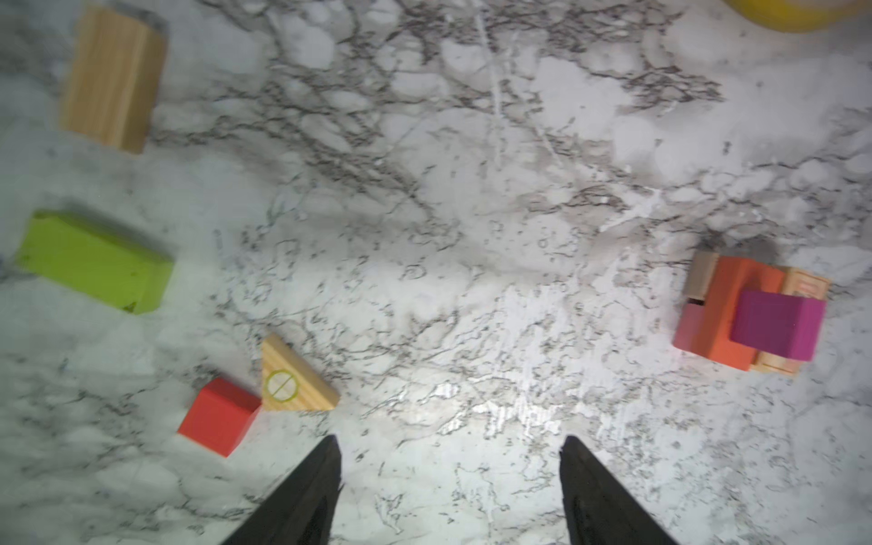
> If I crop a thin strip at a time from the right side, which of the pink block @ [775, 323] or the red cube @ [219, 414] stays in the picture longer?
the red cube
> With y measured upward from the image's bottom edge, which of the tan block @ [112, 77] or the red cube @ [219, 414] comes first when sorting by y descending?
the tan block
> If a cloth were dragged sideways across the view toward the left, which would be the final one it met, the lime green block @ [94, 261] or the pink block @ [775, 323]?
the lime green block
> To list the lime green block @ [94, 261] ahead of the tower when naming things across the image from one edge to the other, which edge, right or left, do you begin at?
left
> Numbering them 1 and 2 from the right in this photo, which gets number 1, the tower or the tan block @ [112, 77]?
the tower
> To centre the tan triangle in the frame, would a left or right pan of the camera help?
left
